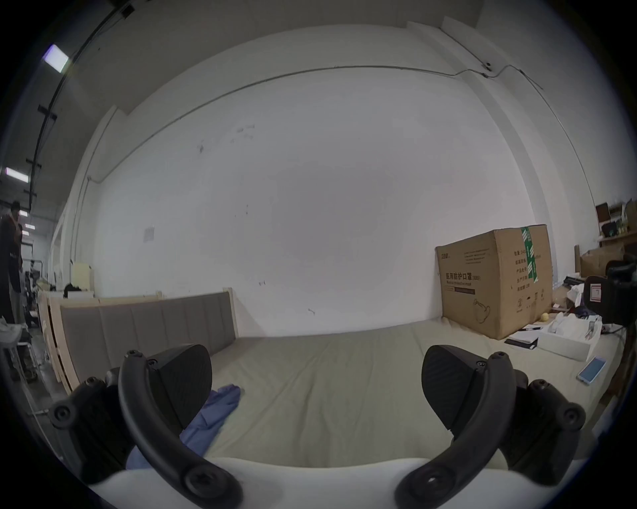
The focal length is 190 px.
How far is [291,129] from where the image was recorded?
141.1 cm

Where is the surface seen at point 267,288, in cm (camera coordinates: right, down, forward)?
(-35.9, 24.3, 128.9)

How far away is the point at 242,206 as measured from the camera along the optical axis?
1.38m

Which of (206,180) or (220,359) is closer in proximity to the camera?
(220,359)

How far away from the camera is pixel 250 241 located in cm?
133.9

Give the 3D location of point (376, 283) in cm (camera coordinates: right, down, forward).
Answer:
(38.4, 19.6, 121.3)

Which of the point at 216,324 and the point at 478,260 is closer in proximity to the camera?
the point at 478,260

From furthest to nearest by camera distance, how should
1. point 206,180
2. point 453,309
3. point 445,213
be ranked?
point 206,180, point 445,213, point 453,309

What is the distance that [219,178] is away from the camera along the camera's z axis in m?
1.44

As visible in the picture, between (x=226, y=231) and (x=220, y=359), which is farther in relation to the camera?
(x=226, y=231)

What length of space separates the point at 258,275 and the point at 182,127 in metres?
2.24

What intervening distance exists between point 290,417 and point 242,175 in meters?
1.61

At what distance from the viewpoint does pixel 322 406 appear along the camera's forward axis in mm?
441

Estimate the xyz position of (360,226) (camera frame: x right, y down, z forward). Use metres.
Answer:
(0.289, -0.195, 1.262)

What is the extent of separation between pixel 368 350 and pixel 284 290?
0.69 meters

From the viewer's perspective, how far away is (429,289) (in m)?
1.16

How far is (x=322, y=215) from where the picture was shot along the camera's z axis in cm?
129.8

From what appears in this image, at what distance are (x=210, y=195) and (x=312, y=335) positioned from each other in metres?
1.42

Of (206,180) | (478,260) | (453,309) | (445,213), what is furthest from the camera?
(206,180)

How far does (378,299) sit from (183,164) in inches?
88.92

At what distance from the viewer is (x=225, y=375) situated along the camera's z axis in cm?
64.1

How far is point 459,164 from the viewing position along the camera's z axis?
1.22 m

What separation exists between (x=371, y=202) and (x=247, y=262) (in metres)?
0.99
